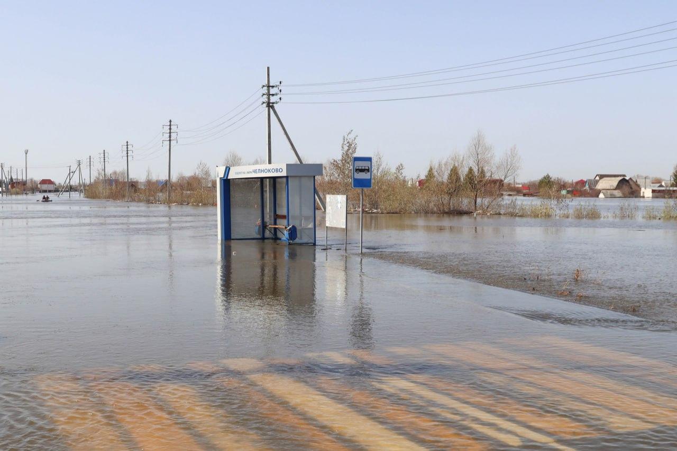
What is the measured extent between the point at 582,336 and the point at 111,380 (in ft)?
18.0

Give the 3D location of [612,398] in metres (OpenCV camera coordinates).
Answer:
(2.32, 1.47, 5.56)

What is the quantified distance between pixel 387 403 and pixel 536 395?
1.30 meters

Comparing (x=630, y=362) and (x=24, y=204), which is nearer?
(x=630, y=362)

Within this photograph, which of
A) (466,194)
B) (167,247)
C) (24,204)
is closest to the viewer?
(167,247)

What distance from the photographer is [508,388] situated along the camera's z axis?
5.80m

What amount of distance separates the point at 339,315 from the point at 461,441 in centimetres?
463

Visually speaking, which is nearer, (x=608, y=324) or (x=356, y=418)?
(x=356, y=418)

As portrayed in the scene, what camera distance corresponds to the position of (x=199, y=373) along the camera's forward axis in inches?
245

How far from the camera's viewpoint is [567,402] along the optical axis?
5.45 m

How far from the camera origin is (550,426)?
4.90 m

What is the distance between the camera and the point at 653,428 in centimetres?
491

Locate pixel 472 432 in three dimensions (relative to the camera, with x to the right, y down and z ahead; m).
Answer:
(0.97, 1.50, 4.77)

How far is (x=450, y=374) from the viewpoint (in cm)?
623

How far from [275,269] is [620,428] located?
1032 centimetres

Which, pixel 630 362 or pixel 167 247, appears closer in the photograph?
pixel 630 362

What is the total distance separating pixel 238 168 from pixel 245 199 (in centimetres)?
114

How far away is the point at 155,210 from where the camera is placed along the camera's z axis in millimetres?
57969

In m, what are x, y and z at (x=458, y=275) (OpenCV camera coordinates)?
(2.58, 1.07, 14.16)

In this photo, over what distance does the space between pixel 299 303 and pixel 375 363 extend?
12.2 ft

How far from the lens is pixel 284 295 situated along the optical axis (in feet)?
36.0

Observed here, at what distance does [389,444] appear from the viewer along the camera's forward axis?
4551 mm

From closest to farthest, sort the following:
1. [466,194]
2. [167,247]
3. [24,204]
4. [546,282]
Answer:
[546,282] < [167,247] < [466,194] < [24,204]
